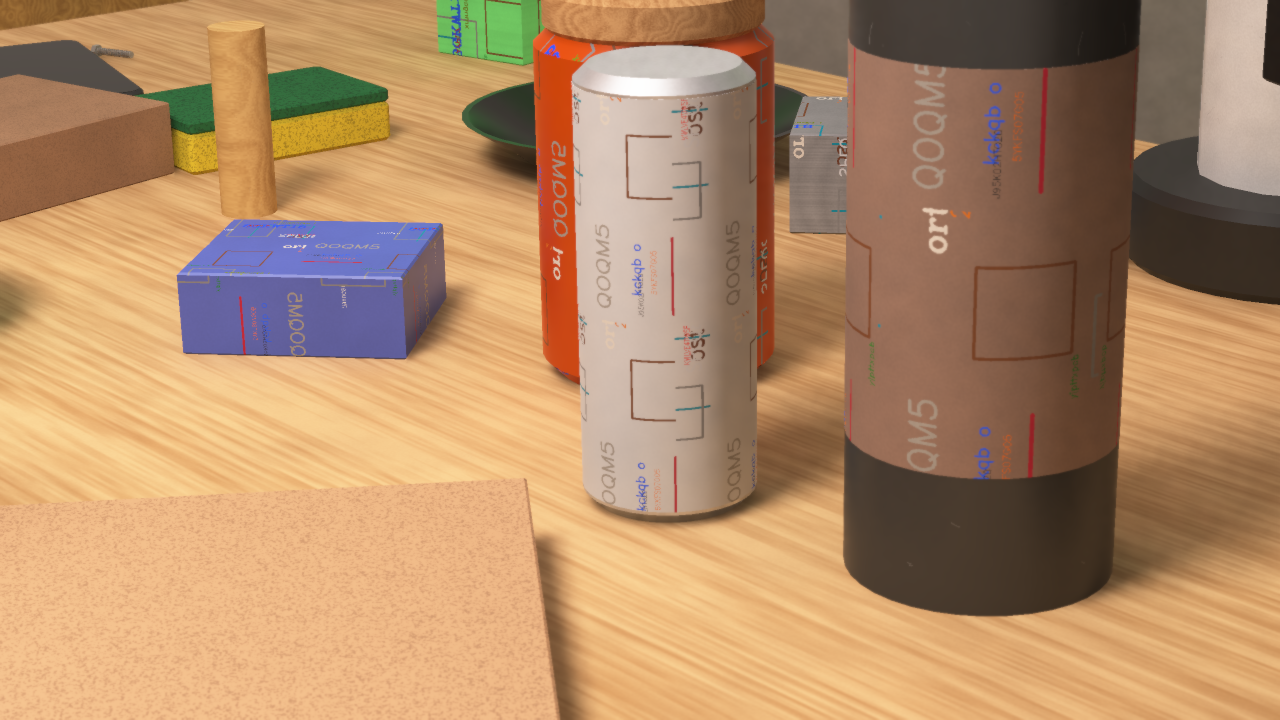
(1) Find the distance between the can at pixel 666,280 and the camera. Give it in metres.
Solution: 0.686m
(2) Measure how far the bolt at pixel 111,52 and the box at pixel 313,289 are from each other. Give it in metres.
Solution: 0.553m
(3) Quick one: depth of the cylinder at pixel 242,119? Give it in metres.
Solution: 1.023m
